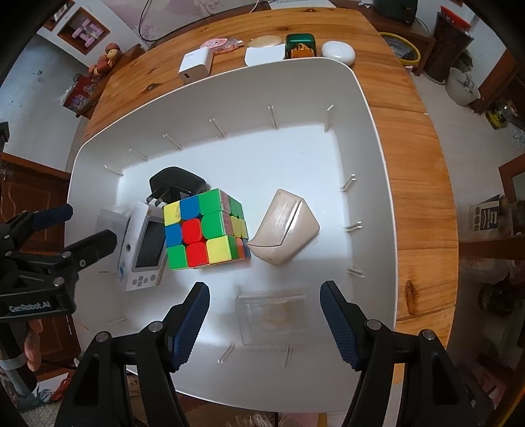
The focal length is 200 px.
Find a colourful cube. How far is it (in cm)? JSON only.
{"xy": [205, 227], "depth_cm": 14.2}
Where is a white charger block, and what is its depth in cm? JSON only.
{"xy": [196, 65], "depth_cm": 19.9}
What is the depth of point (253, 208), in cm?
19.0
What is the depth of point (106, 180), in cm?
21.0
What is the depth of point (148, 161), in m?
0.22
